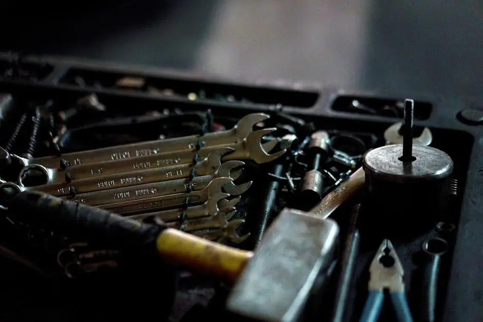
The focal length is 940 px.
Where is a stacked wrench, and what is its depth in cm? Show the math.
Location: (160, 161)
Edges: (18, 179), (283, 150)
Size in pixels = √((283 − 18)² + (179 − 150)²) = 267 px
Real size ≈ 21.2 cm
Distance from the camera = focal length × real size / size in pixels = 940 × 21.2 / 267 = 74.6 cm
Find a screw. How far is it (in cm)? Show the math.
Location: (266, 206)
Edges: (254, 246), (280, 163)
Size in pixels = √((280 − 254)² + (246 − 163)²) = 87 px
Real size ≈ 6.6 cm
Distance from the camera = focal length × real size / size in pixels = 940 × 6.6 / 87 = 71.3 cm
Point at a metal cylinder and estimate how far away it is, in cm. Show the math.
Location: (406, 189)
Edges: (382, 231), (428, 147)
Size in pixels = √((428 − 382)² + (231 − 147)²) = 96 px
Real size ≈ 6.9 cm
Distance from the camera = focal length × real size / size in pixels = 940 × 6.9 / 96 = 67.6 cm
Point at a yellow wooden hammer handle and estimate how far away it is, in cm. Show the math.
Location: (201, 254)
Edges: (156, 241), (242, 267)
Size in pixels = √((242 − 156)² + (267 − 241)²) = 90 px
Real size ≈ 5.8 cm
Distance from the camera = focal length × real size / size in pixels = 940 × 5.8 / 90 = 60.6 cm
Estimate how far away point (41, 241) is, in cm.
70.4
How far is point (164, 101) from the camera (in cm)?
88.3
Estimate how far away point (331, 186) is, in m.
0.728
